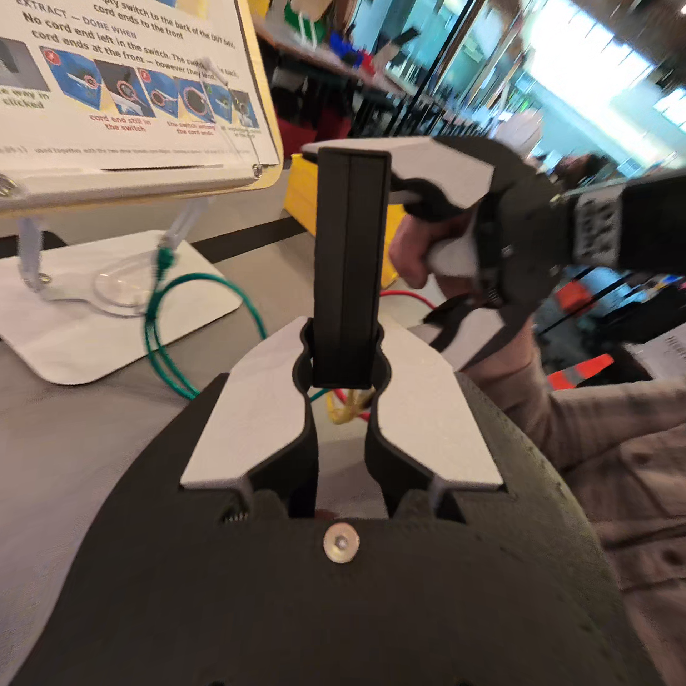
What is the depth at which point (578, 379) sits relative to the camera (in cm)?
122.9

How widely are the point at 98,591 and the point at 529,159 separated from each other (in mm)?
5165

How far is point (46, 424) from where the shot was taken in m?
0.241

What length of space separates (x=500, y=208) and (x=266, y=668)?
7.71 inches

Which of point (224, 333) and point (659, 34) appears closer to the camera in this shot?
point (224, 333)

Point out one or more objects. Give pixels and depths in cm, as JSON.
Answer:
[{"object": "black ethernet switch", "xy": [351, 259], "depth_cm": 9.8}, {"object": "grey worktop", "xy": [55, 445], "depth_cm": 23.6}]

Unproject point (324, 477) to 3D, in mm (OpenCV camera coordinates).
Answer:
(-21, 152, 325)

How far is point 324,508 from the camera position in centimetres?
30.7

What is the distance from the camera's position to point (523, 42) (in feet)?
16.164

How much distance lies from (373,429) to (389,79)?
4.671 m

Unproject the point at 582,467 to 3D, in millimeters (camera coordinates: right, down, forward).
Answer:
(303, 157, 364)

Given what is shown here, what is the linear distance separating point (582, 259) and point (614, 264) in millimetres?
23

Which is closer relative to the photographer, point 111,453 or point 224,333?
point 111,453

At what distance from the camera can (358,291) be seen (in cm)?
10.2

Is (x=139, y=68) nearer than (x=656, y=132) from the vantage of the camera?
Yes

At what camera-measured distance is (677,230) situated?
117 millimetres

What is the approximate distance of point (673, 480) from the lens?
0.953 ft

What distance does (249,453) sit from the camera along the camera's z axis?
68 millimetres
